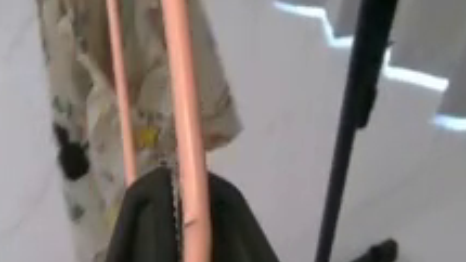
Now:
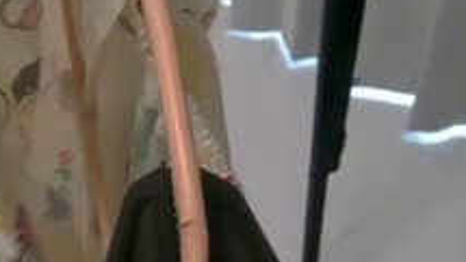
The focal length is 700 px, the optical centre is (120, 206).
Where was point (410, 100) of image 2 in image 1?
[443, 85]
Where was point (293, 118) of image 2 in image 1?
[334, 88]
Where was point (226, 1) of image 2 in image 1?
out of view
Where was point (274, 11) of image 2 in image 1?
out of view
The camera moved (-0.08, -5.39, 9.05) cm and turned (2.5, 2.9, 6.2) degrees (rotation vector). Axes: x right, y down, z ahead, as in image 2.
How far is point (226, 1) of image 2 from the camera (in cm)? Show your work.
Same point in image 1: out of view, so can't triangulate
Depth ≈ 176.0 cm
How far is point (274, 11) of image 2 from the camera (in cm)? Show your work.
Same point in image 1: out of view, so can't triangulate
Depth ≈ 166.6 cm
